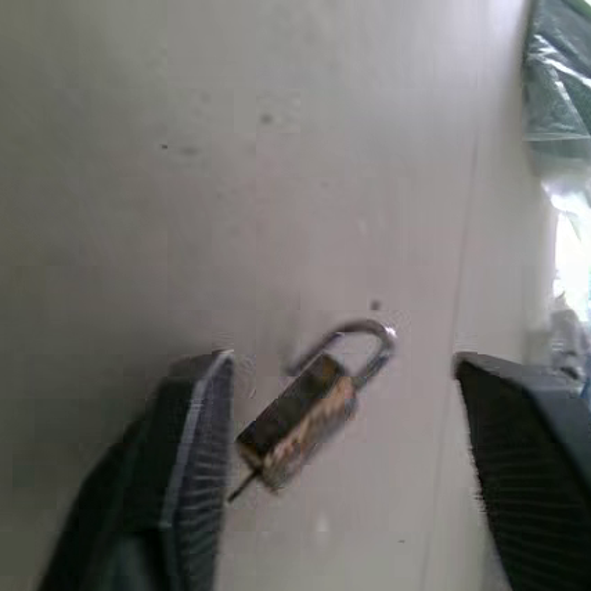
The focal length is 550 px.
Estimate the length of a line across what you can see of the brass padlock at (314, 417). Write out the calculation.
True size ≈ 1.5 cm
Opposite edges: (281, 392), (335, 433)
Size in the image = √((335 - 281)² + (433 - 392)²) = 68 px
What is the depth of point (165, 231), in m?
0.102
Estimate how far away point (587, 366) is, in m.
0.410
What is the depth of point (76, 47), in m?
0.085
